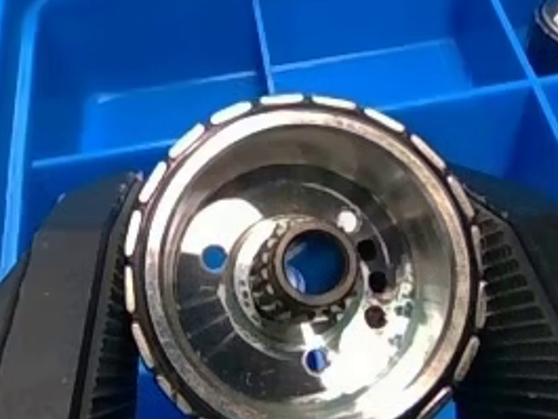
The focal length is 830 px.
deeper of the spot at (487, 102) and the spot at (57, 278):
spot at (487, 102)
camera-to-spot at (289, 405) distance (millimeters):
83
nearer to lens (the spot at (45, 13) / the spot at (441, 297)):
spot at (441, 297)
